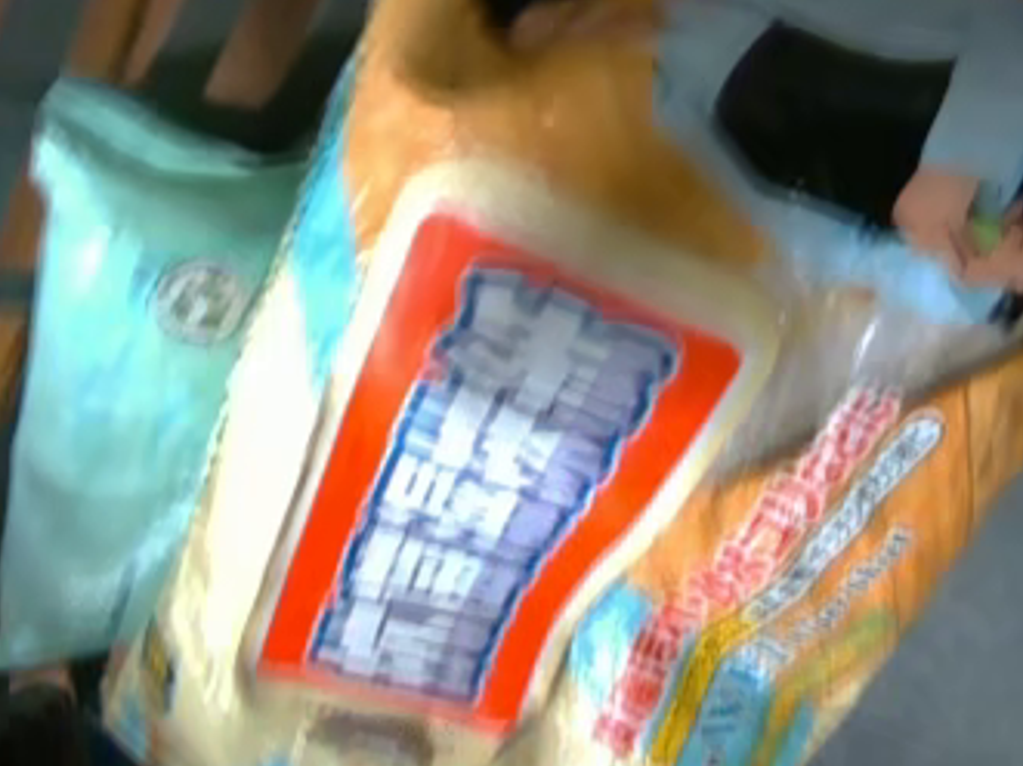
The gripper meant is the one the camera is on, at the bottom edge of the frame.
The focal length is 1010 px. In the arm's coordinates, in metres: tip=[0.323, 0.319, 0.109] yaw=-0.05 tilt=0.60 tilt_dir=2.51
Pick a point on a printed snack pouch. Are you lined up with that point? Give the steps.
Printed snack pouch: at (795, 106)
Where the gripper would land if lowered vertically: (742, 587)
Offset right in the picture ≈ 0.009 m
Offset up in the picture ≈ 0.064 m
Picture right, in the arm's axes = (cos(yaw), sin(yaw)) = (cos(-0.05), sin(-0.05)) = (0.999, -0.050)
Picture up, in the arm's axes = (-sin(yaw), cos(yaw)) = (0.050, 0.999)
Move = offset right * picture right + offset up * picture up = 0.009 * (0.999, -0.050) + 0.064 * (0.050, 0.999) = (0.012, 0.063) m
Target = tip + move = (0.323, 0.319) + (0.012, 0.063) = (0.335, 0.382) m
Distance to move = sqrt(0.012^2 + 0.063^2) = 0.064 m
Lined up (within 0.02 m)? 0.064 >= 0.02, so no
